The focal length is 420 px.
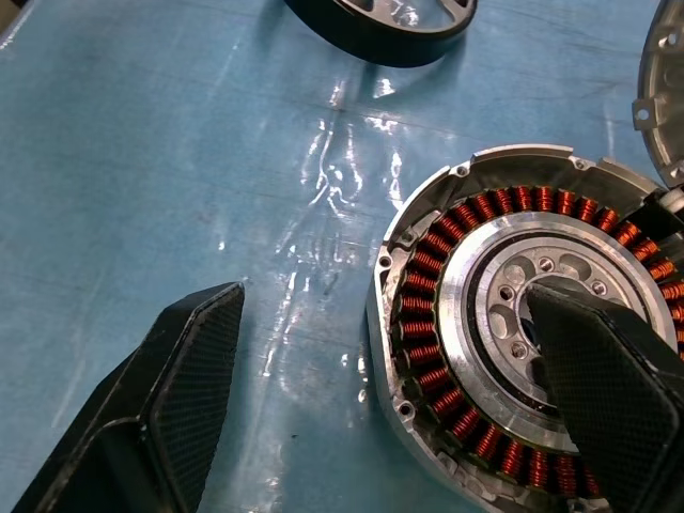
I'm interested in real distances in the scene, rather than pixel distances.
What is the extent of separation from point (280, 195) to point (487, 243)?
0.07 m

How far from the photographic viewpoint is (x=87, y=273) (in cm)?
12.3

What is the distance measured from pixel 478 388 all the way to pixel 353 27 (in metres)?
0.12

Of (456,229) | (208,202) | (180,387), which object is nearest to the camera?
(180,387)

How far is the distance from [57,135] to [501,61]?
168 millimetres

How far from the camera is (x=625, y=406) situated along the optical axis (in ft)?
0.22

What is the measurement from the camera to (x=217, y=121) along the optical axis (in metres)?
0.15

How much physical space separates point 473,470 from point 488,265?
50 millimetres

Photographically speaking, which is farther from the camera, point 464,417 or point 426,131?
point 426,131

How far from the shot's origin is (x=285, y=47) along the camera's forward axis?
163 mm

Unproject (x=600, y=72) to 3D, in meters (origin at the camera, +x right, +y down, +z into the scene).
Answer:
(0.108, -0.076, 0.170)

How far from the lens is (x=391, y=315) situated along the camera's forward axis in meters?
0.11

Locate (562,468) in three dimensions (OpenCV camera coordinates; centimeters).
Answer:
(5.0, 4.7, 9.3)

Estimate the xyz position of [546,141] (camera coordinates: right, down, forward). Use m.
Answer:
(0.078, -0.044, 0.155)

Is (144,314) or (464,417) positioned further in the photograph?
(144,314)

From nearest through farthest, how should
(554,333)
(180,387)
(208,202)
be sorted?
1. (180,387)
2. (554,333)
3. (208,202)

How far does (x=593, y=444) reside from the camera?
0.248 feet

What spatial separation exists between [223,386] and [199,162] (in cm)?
8.2

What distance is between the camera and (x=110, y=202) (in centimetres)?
13.2

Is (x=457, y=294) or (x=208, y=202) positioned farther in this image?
(x=208, y=202)

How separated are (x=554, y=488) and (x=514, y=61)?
0.15 m

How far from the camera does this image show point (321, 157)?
0.475 ft

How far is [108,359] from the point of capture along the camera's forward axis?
0.11 metres
